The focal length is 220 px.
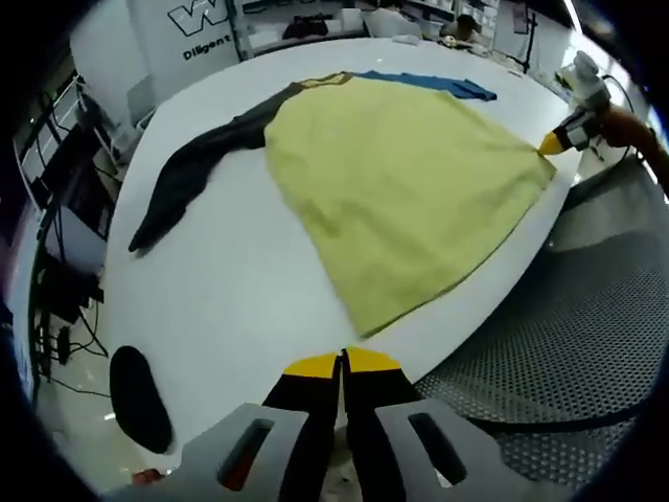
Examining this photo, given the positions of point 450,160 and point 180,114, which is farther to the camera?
point 180,114

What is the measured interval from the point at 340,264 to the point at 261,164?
152 millimetres

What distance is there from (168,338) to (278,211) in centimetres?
15.2

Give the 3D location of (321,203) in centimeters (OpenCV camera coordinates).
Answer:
(-1.6, -4.1, 18.9)

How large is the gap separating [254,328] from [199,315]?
5.3 cm

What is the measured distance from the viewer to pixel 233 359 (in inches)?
5.16

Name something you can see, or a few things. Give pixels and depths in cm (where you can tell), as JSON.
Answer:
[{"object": "white wall sign", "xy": [204, 21]}, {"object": "white table", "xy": [230, 282], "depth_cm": 16.0}]

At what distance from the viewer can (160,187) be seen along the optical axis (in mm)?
219

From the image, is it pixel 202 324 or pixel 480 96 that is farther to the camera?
pixel 480 96

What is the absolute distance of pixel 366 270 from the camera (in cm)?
15.7

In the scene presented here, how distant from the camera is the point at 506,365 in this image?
109 mm

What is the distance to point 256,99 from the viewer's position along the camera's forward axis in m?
0.334

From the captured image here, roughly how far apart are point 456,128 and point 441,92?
133 millimetres

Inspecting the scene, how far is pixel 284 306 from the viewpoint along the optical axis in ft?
0.488

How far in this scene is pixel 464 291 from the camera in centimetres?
14.5

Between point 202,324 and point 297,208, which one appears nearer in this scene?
point 202,324

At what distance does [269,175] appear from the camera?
8.43 inches

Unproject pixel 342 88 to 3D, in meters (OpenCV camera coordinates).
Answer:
(0.005, -0.285, 0.314)
